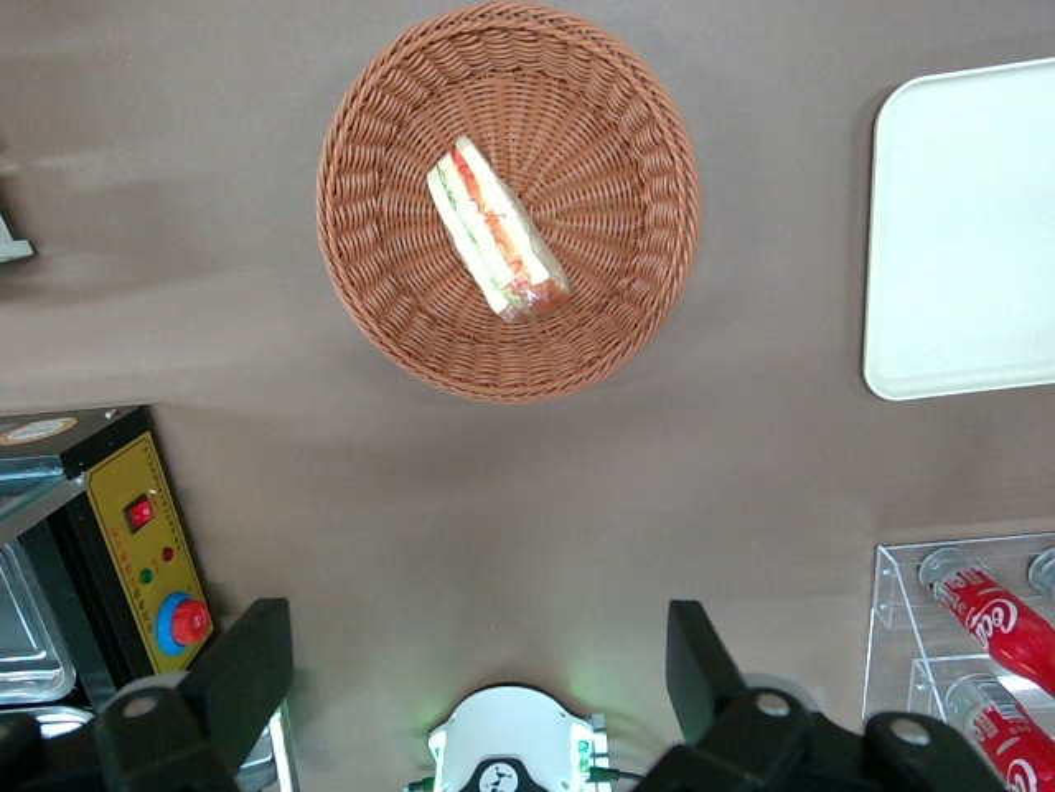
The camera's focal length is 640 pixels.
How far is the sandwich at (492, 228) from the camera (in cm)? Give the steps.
Real size: about 5.6 cm
Edge pixels: (457, 249), (524, 210)
Size in the image = sqrt((524 - 457)^2 + (249 - 210)^2) = 78 px
Distance = focal length * real size / size in the image = 640 * 5.6 / 78 = 45.9 cm
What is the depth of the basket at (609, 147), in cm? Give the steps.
Real size: about 29.0 cm
Edge pixels: (327, 263), (688, 142)
Size in the image = sqrt((688 - 327)^2 + (263 - 142)^2) = 381 px
Distance = focal length * real size / size in the image = 640 * 29.0 / 381 = 48.7 cm
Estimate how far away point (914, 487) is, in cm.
61.6
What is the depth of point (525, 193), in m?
0.52
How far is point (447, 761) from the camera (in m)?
0.67
